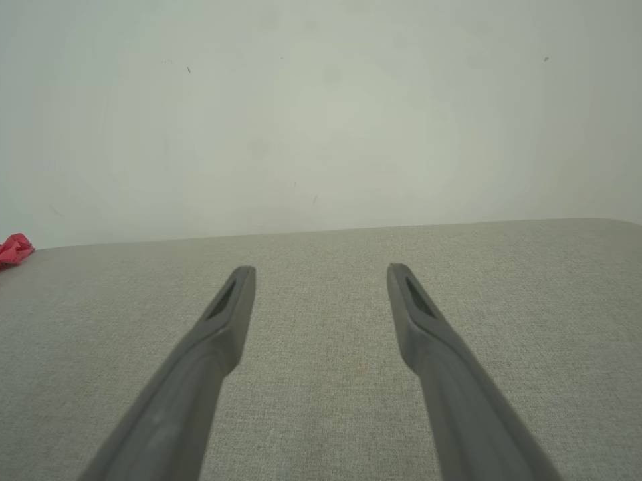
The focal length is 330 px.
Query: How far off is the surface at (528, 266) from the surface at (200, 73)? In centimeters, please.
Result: 58.1cm.
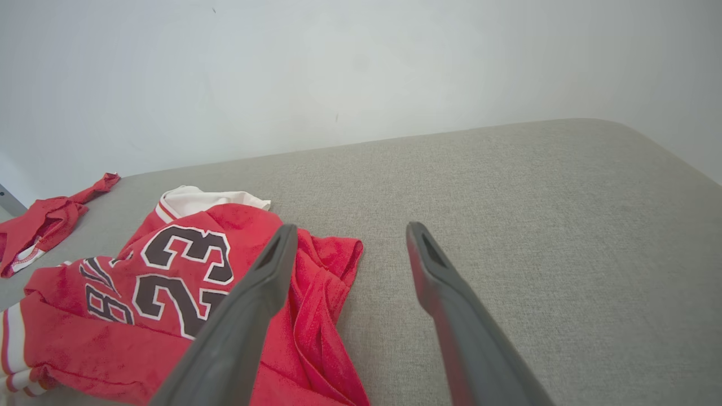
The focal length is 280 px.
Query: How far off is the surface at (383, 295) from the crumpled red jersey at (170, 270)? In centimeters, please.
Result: 17.8cm.
